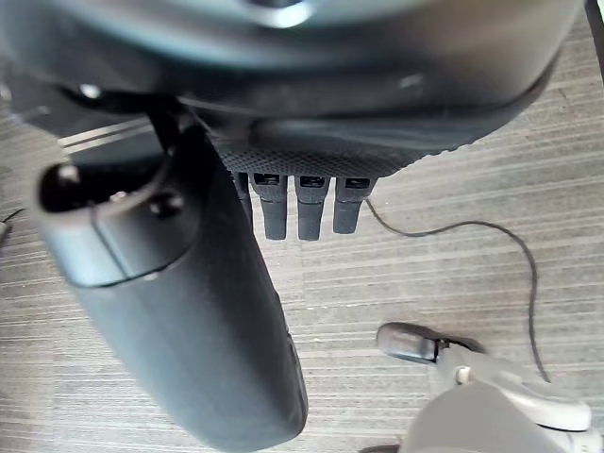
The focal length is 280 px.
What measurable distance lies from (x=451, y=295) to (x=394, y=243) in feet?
0.492

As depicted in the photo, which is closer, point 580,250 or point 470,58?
point 470,58

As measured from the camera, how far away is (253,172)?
0.293 feet

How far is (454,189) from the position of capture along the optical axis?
58.5cm

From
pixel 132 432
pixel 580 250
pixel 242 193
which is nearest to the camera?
pixel 242 193

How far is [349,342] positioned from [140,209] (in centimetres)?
63.3

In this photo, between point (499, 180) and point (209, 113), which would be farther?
point (499, 180)

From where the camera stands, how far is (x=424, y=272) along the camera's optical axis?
58.4 cm

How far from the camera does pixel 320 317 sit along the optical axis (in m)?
0.631

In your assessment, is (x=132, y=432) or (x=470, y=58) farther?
(x=132, y=432)

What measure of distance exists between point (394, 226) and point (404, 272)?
9.9 centimetres

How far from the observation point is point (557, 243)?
1.743 feet

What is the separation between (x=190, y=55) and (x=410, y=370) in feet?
2.145

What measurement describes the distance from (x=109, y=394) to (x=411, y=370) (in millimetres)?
767

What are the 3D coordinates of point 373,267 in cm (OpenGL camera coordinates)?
(15.5, -6.7, -60.9)

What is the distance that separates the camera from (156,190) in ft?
0.118

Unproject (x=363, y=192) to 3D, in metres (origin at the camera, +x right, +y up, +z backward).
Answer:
(0.027, 0.019, -0.123)

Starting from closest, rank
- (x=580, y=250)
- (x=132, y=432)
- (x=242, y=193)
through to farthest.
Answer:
(x=242, y=193) → (x=580, y=250) → (x=132, y=432)

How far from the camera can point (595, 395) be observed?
0.489 m

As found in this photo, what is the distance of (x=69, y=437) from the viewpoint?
77.3 centimetres

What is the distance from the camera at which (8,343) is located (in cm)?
86.9

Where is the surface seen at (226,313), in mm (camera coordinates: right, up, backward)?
(-12, -12, -45)

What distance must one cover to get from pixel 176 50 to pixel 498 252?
0.656 meters
